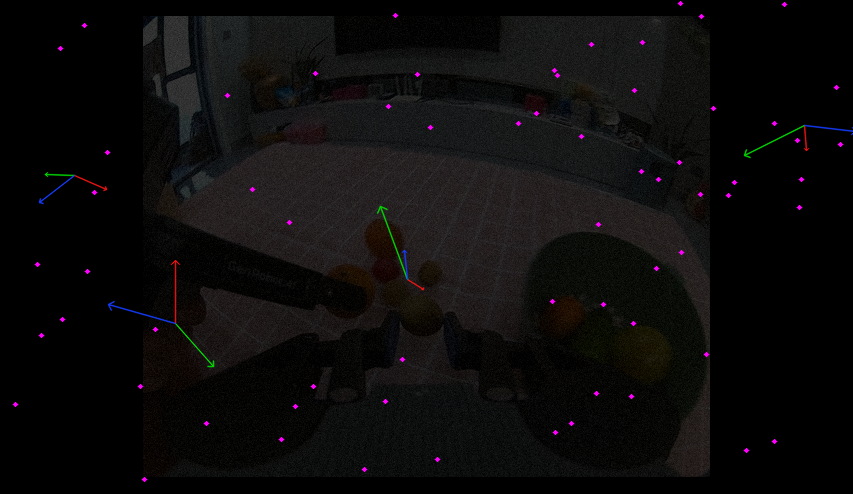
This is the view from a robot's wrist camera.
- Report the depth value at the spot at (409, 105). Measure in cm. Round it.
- 156 cm
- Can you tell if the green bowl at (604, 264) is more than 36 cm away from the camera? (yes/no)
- No
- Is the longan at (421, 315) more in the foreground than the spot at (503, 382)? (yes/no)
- No
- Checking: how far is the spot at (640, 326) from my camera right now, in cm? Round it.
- 17 cm
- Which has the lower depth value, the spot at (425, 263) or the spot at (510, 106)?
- The spot at (425, 263)
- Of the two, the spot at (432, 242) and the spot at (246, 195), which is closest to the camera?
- The spot at (432, 242)
